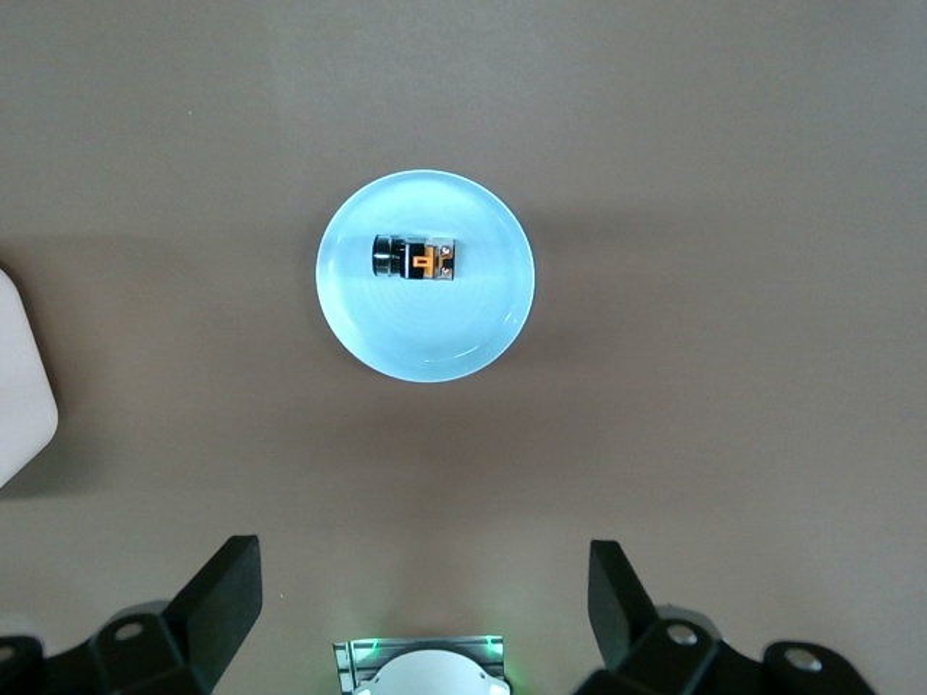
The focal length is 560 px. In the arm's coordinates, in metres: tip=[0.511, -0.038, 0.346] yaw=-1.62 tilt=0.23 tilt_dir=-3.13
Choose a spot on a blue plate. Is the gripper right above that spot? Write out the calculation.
Blue plate: pixel (478, 320)
Spot straight below the gripper: (444, 282)
Gap right in the picture ≈ 0.030 m
Gap up in the picture ≈ -0.036 m
Picture right, in the arm's axes = (cos(yaw), sin(yaw)) = (cos(-1.62), sin(-1.62)) = (-0.049, -0.999)
Picture up, in the arm's axes = (-sin(yaw), cos(yaw)) = (0.999, -0.049)
Move = gap right × picture right + gap up × picture up = 0.030 × (-0.049, -0.999) + (-0.036) × (0.999, -0.049) = (-0.037, -0.028) m
New position = tip + move = (0.511, -0.038) + (-0.037, -0.028) = (0.474, -0.066) m
Length of the move = √((-0.037)² + (-0.028)²) = 0.046 m
Lined up (within 0.02 m)? 0.046 ≥ 0.02, so no
